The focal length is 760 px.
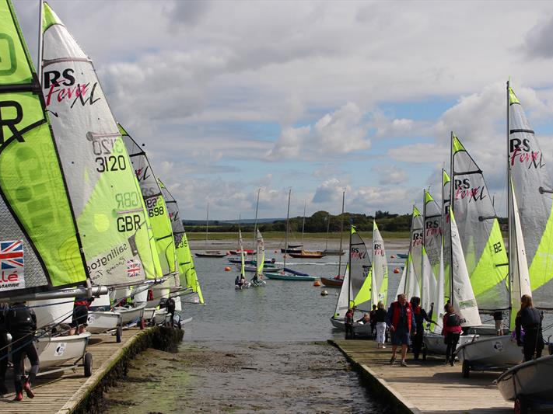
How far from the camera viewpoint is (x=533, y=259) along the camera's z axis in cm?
1849

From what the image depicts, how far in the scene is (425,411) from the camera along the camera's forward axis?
10.7 m

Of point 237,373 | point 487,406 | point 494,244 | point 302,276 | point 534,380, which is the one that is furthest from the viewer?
point 302,276

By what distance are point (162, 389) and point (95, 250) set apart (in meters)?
3.16

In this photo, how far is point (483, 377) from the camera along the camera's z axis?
1458 cm

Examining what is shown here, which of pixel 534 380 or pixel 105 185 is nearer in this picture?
pixel 534 380

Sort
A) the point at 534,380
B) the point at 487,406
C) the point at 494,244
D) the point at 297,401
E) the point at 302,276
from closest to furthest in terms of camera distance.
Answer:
the point at 534,380 → the point at 487,406 → the point at 297,401 → the point at 494,244 → the point at 302,276

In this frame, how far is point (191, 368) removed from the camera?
61.7 ft

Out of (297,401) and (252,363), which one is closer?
(297,401)

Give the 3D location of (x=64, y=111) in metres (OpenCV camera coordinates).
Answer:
(-4.32, -1.95, 15.40)

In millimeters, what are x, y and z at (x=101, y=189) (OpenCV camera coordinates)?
(-3616, -370, 15636)

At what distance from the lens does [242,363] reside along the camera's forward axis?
20105mm

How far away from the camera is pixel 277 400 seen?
47.3 ft

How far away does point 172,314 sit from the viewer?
1065 inches

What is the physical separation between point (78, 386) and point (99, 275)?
10.2ft

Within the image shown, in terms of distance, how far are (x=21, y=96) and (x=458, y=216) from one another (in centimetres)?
1735

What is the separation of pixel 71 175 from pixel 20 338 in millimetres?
5526

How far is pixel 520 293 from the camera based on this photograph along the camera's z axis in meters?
14.6

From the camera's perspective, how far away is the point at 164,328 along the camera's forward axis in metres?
23.9

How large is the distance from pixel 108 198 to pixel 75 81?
2.48 m

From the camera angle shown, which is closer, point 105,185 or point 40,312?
point 40,312

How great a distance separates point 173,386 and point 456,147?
11.9 meters

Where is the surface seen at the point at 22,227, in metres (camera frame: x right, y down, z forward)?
(-2.73, 0.23, 8.12)
